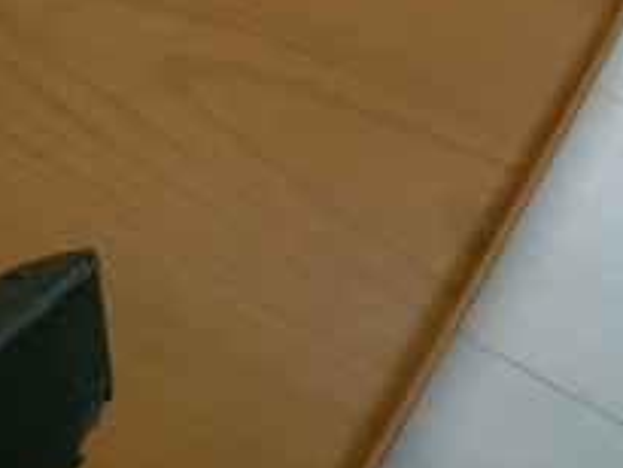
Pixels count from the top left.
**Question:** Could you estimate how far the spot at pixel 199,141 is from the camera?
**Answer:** Maybe 20.5 cm.

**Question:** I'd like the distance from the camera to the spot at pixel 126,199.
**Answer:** I'd say 19.8 cm.

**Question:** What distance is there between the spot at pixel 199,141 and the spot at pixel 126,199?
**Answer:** It's about 2.8 cm.

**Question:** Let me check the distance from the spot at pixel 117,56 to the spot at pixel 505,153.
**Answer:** My estimate is 12.9 cm.

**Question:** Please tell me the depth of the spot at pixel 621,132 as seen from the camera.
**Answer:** Roughly 19.8 cm.

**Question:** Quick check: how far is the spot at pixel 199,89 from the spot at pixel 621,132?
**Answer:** That's roughly 13.3 cm.

